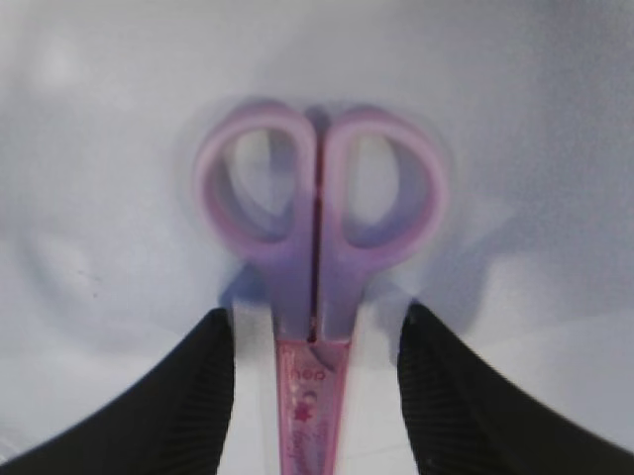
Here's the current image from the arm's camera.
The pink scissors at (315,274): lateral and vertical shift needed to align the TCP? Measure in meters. 0.000m right and 0.017m up, then it's aligned.
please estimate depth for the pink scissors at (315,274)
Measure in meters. 0.109m, roughly.
